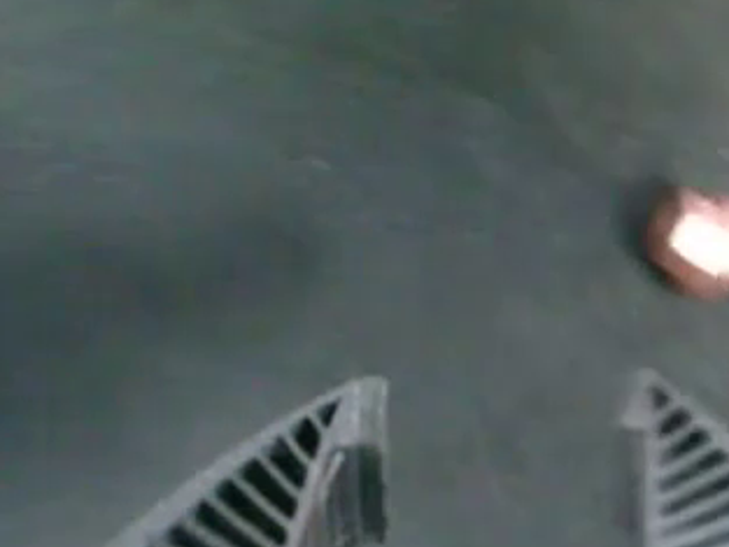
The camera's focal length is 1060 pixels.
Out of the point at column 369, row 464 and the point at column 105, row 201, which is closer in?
point at column 369, row 464
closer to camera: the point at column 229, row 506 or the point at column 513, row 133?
point at column 229, row 506
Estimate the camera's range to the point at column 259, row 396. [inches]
7.3
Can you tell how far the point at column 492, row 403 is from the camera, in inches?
7.6
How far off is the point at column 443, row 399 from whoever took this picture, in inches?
7.5
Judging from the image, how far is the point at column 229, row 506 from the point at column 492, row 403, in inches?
3.5
